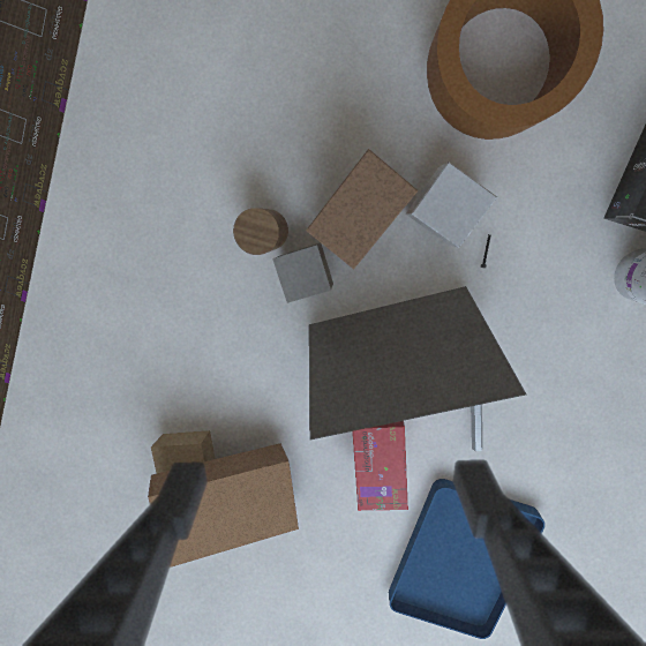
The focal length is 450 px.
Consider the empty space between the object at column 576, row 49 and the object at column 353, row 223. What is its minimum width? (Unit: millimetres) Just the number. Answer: 63
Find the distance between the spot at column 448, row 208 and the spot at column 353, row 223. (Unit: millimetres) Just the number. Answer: 83
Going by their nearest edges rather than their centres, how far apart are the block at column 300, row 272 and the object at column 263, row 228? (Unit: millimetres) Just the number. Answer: 6
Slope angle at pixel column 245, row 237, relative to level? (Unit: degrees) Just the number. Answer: 0
